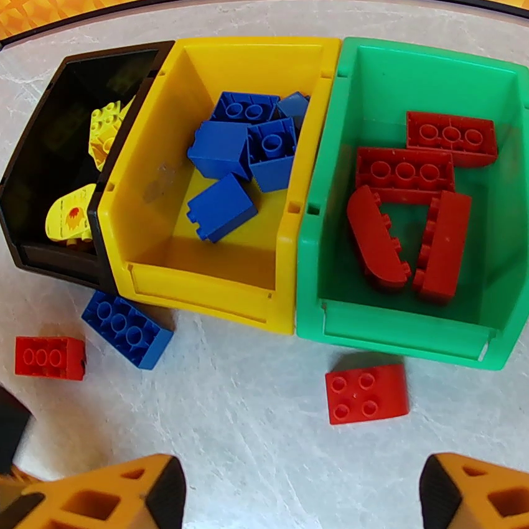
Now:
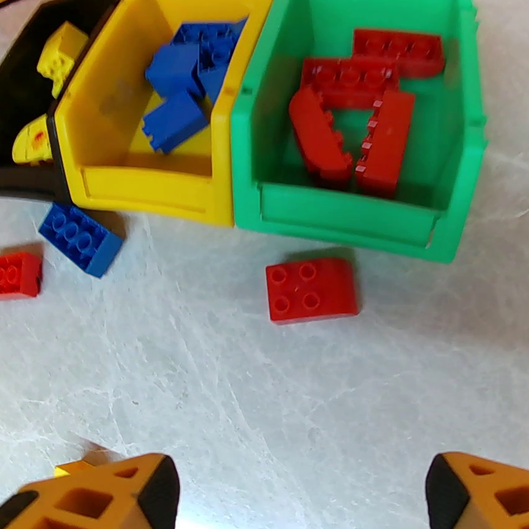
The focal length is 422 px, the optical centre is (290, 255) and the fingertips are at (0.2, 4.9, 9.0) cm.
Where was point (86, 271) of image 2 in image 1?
[138, 366]
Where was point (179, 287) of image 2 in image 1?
[234, 383]
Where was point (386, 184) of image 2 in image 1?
[443, 295]
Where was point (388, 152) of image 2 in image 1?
[446, 261]
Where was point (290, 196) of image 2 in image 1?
[352, 313]
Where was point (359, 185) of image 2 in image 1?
[416, 294]
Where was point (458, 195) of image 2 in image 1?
[515, 317]
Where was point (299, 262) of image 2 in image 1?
[358, 371]
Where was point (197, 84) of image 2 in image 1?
[244, 168]
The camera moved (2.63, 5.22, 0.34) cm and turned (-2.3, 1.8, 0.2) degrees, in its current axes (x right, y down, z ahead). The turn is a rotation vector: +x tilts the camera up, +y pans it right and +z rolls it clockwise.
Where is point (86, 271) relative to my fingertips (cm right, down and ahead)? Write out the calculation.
In image 1: (138, 366)
Lens distortion: too large to triangulate
Depth by eye: about 24.8 cm
Right of the camera: about -13.2 cm
Down from the camera: about 1.0 cm
From the fingertips = (right, down, depth) - fingertips = (-13.2, 1.0, 24.8) - (0.2, 4.9, 9.0) = (-13.4, -3.9, 15.8) cm
Between the fingers? no
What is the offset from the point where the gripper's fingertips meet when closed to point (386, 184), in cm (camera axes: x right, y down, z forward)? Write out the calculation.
In image 1: (443, 295)
Lens distortion: small
Without the rotation = (443, 295) rotated by (2.3, -1.8, -0.2) degrees = (428, 277)
Shift in y = 277 - 184 = 93 px
Pixels from centre = 277 - 255 = 22 px
Depth = (focal length * move down - pixels from centre * move ahead) / shift = (422 * 5.22 - 22 * 0.34) / 93 = (2202.84 - 7.48) / 93 = 2195.36 / 93 = 23.6 cm
Right of the camera: about 5.5 cm
Down from the camera: about -4.1 cm
From the fingertips = (right, down, depth) - fingertips = (5.5, -4.1, 23.6) - (0.2, 4.9, 9.0) = (5.3, -9.0, 14.6) cm
Between the fingers? no
